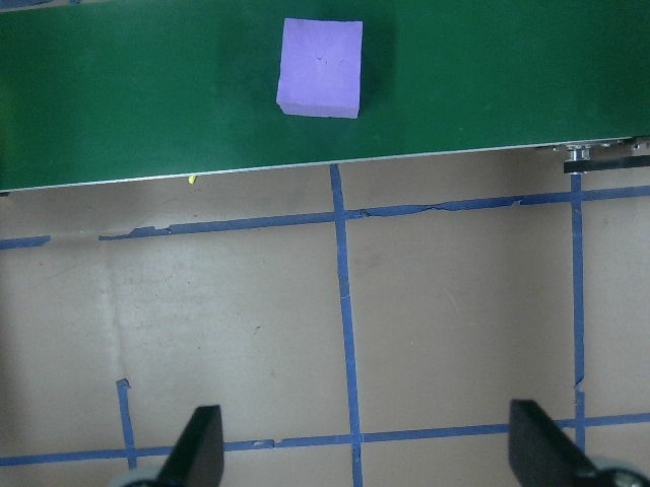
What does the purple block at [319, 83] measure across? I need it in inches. 2.4 inches or so.
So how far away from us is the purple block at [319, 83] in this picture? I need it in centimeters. Estimated at 35.9 centimeters.
